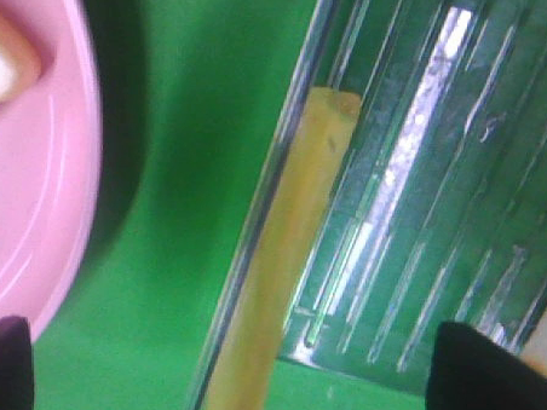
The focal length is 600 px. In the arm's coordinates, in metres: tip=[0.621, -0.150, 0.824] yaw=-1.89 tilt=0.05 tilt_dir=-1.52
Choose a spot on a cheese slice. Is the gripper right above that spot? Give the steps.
Cheese slice: pixel (272, 304)
Going straight down, the gripper lands at: (235, 365)
Error right in the picture: about 0.007 m
Error up in the picture: about 0.015 m
Picture right, in the arm's axes = (cos(yaw), sin(yaw)) = (cos(-1.89), sin(-1.89)) = (-0.314, -0.949)
Picture up, in the arm's axes = (-sin(yaw), cos(yaw)) = (0.949, -0.314)
Move = error right * picture right + error up * picture up = 0.007 * (-0.314, -0.949) + 0.015 * (0.949, -0.314) = (0.012, -0.011) m
Goal = tip + move = (0.621, -0.150) + (0.012, -0.011) = (0.633, -0.161) m
Distance to move = sqrt(0.012^2 + (-0.011)^2) = 0.016 m
Lined up (within 0.02 m)? 0.016 < 0.02, so yes
